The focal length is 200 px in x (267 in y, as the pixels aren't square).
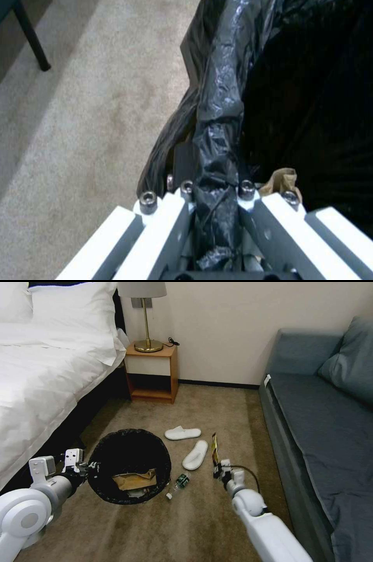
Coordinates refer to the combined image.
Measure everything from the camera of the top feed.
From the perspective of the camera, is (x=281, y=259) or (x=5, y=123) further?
(x=5, y=123)

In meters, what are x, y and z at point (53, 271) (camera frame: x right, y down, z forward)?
(-0.286, 0.212, 0.427)

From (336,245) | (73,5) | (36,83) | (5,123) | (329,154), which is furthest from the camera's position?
(73,5)

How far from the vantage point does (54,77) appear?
61.4cm

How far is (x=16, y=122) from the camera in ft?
1.763

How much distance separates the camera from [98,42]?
2.302 feet

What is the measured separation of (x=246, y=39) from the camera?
0.356 ft

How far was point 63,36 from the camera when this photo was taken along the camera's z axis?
0.683 metres

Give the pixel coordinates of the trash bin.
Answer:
(317,94)

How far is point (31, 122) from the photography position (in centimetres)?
54.5

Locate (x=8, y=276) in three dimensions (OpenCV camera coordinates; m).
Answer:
(-0.368, 0.211, 0.411)

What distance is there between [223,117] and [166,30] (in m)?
0.774

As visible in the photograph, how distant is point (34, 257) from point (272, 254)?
0.533m

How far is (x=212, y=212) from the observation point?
0.080m

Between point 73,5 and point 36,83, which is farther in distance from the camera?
point 73,5

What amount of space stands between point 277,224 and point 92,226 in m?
0.498

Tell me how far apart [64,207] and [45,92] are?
0.279 m

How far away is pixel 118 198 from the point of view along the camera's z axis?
0.512 meters
